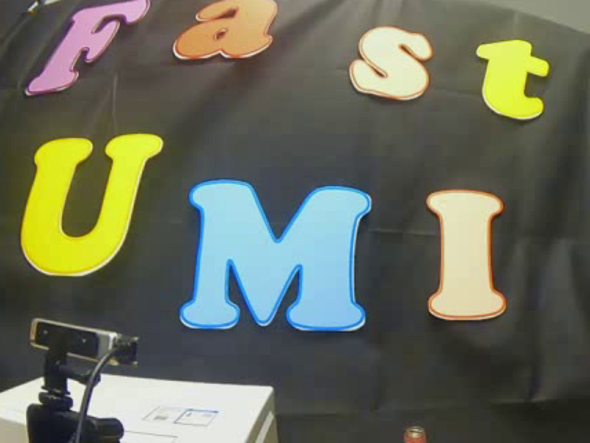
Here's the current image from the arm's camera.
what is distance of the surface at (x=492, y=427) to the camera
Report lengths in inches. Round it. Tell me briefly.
From where the picture was taken, the surface at (x=492, y=427) is about 28 in away.
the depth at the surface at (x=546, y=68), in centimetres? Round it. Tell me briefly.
From where the picture was taken, the surface at (x=546, y=68) is about 97 cm away.
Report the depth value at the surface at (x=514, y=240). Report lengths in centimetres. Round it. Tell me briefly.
Seen from the camera, the surface at (x=514, y=240) lies at a depth of 83 cm.
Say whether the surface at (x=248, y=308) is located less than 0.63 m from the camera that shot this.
nope
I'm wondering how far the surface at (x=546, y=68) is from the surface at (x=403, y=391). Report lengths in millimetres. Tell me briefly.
The surface at (x=403, y=391) and the surface at (x=546, y=68) sit about 961 mm from each other.
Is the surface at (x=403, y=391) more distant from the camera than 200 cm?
nope
